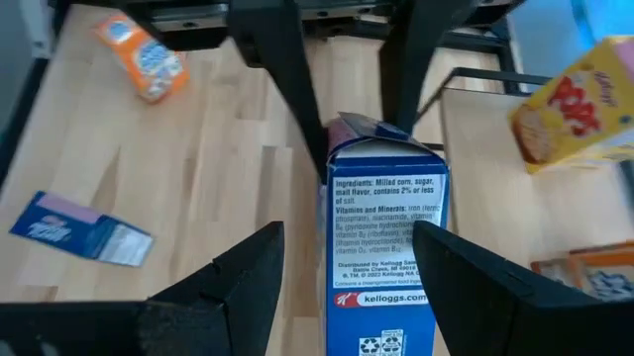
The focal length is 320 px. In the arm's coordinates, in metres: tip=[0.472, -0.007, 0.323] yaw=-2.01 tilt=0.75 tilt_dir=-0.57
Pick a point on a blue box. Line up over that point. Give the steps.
Blue box: pixel (57, 222)
Where the gripper would land: (354, 232)
Error right in the picture ≈ -0.226 m
Error up in the picture ≈ 0.045 m
Picture right, in the arm's axes = (cos(yaw), sin(yaw)) = (cos(-2.01), sin(-2.01)) = (-0.425, -0.905)
Picture up, in the arm's axes = (-sin(yaw), cos(yaw)) = (0.905, -0.425)
Move = error right · picture right + error up · picture up = -0.226 · (-0.425, -0.905) + 0.045 · (0.905, -0.425) = (0.137, 0.185) m
New position = tip + move = (0.472, -0.007) + (0.137, 0.185) = (0.609, 0.178) m
Distance to move = √(0.137² + 0.185²) = 0.230 m
Already lined up (within 0.02 m)? 0.230 ≥ 0.02, so no
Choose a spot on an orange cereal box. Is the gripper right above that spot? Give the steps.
Orange cereal box: pixel (155, 65)
Where the gripper would land: (354, 232)
Error right in the picture ≈ -0.202 m
Error up in the picture ≈ 0.268 m
Picture right, in the arm's axes = (cos(yaw), sin(yaw)) = (cos(-2.01), sin(-2.01)) = (-0.425, -0.905)
Picture up, in the arm's axes = (-sin(yaw), cos(yaw)) = (0.905, -0.425)
Move = error right · picture right + error up · picture up = -0.202 · (-0.425, -0.905) + 0.268 · (0.905, -0.425) = (0.328, 0.069) m
New position = tip + move = (0.472, -0.007) + (0.328, 0.069) = (0.800, 0.062) m
Distance to move = √(0.328² + 0.069²) = 0.335 m
Lined up (within 0.02 m)? 0.335 ≥ 0.02, so no
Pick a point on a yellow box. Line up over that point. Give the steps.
Yellow box: pixel (571, 123)
Where the gripper would land: (354, 232)
Error right in the picture ≈ 0.225 m
Error up in the picture ≈ 0.129 m
Picture right, in the arm's axes = (cos(yaw), sin(yaw)) = (cos(-2.01), sin(-2.01)) = (-0.425, -0.905)
Picture up, in the arm's axes = (-sin(yaw), cos(yaw)) = (0.905, -0.425)
Move = error right · picture right + error up · picture up = 0.225 · (-0.425, -0.905) + 0.129 · (0.905, -0.425) = (0.021, -0.258) m
New position = tip + move = (0.472, -0.007) + (0.021, -0.258) = (0.493, -0.265) m
Distance to move = √(0.021² + (-0.258)²) = 0.259 m
Already lined up (within 0.02 m)? 0.259 ≥ 0.02, so no
